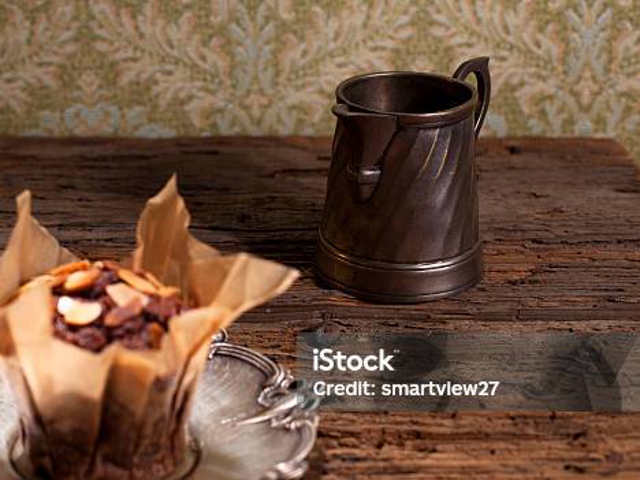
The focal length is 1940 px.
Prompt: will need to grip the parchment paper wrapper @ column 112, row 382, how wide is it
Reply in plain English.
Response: Somewhere near 4.1 inches.

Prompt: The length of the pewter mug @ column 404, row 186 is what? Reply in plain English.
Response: I'd put the pewter mug @ column 404, row 186 at 4.2 inches.

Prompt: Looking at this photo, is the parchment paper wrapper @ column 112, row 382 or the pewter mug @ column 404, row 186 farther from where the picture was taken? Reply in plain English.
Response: The pewter mug is farther.

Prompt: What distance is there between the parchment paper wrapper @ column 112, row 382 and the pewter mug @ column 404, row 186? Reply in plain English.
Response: Around 9.1 inches, point to point.

